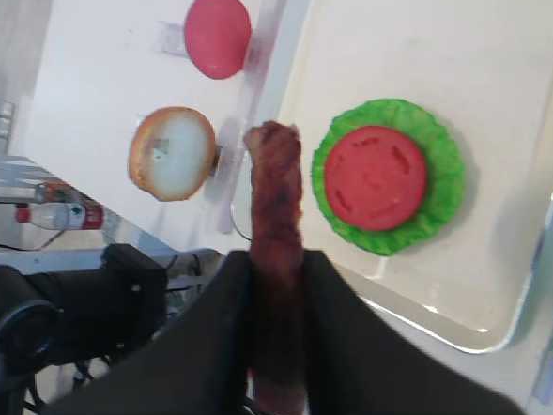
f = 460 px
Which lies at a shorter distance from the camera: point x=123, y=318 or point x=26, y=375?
Point x=26, y=375.
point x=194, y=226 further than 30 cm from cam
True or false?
True.
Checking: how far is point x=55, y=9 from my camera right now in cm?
70 cm.
